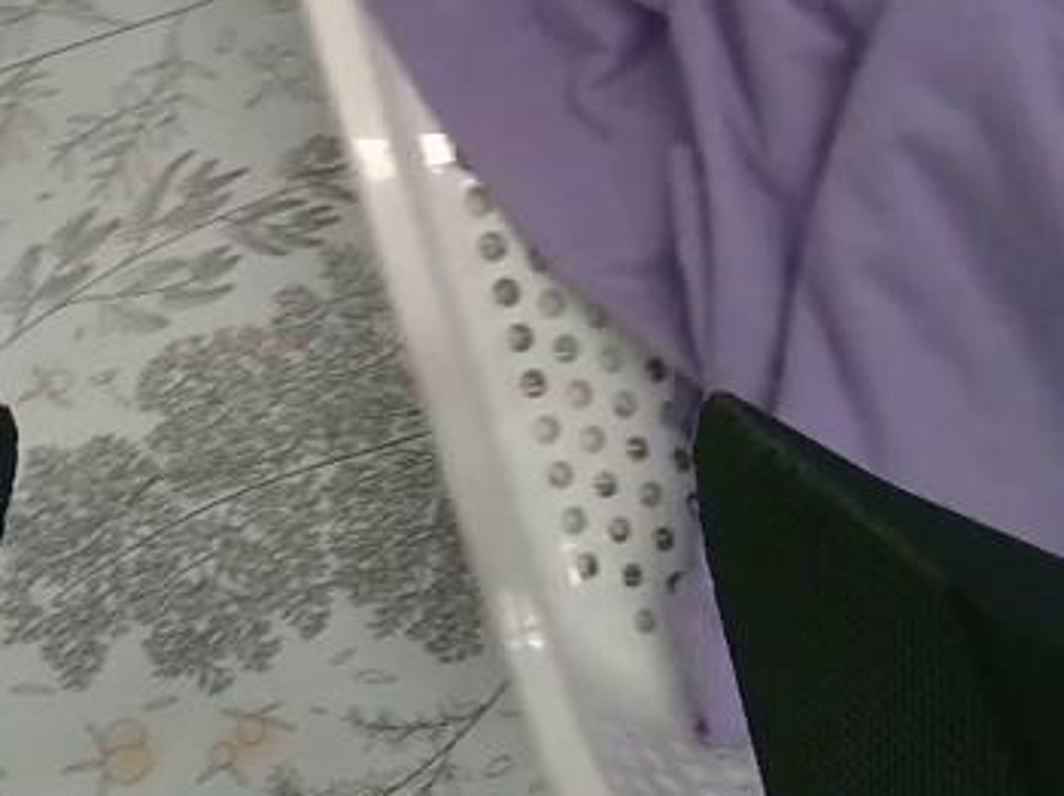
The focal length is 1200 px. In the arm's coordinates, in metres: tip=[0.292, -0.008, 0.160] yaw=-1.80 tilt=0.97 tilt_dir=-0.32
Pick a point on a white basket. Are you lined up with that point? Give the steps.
White basket: pixel (551, 408)
Going straight down, the gripper lands at: (281, 402)
Error right in the image ≈ 0.067 m
Error up in the image ≈ -0.001 m
Image right, in the arm's axes = (cos(yaw), sin(yaw)) = (cos(-1.80), sin(-1.80)) = (-0.227, -0.974)
Image up, in the arm's axes = (-sin(yaw), cos(yaw)) = (0.974, -0.227)
Move = error right × image right + error up × image up = 0.067 × (-0.227, -0.974) + (-0.001) × (0.974, -0.227) = (-0.016, -0.065) m
Target = tip + move = (0.292, -0.008) + (-0.016, -0.065) = (0.276, -0.073) m
Distance to move = √((-0.016)² + (-0.065)²) = 0.067 m
Lined up (within 0.02 m)? 0.067 ≥ 0.02, so no
